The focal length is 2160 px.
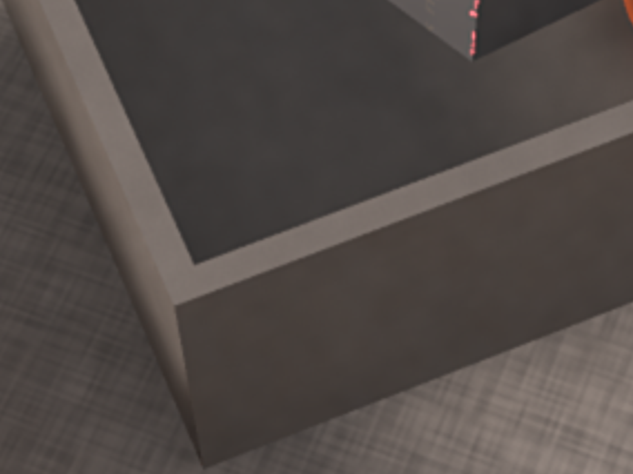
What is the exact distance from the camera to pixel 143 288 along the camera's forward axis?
28.10 inches

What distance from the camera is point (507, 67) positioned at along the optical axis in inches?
32.34

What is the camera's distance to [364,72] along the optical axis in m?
0.82

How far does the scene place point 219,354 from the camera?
679 mm
